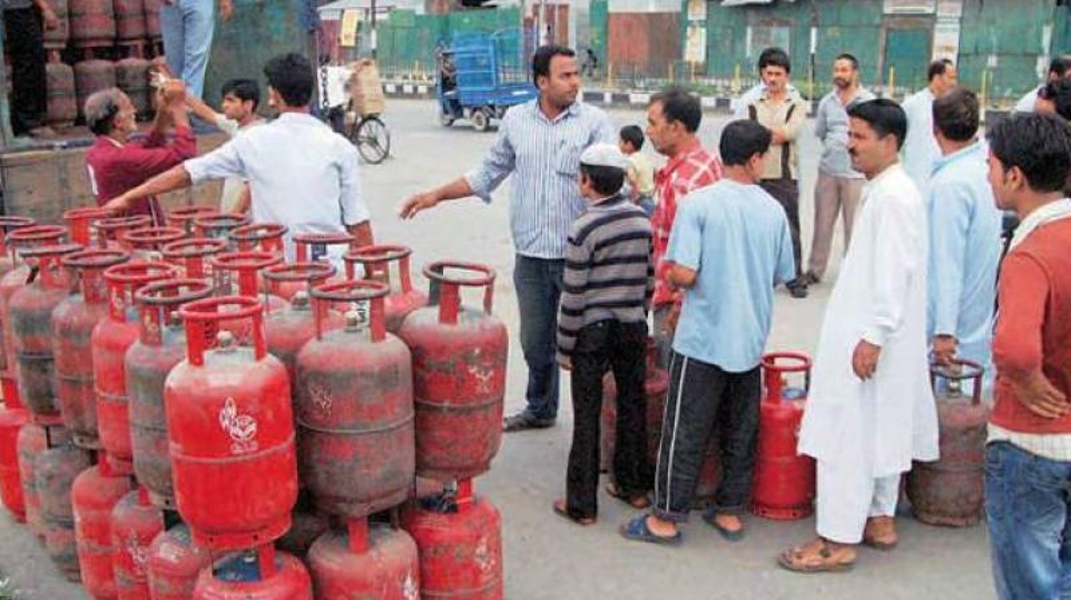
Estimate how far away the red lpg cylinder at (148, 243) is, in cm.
404.3
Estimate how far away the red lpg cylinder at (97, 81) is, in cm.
781.6
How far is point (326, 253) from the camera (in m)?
3.949
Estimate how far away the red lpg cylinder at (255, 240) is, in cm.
399.5
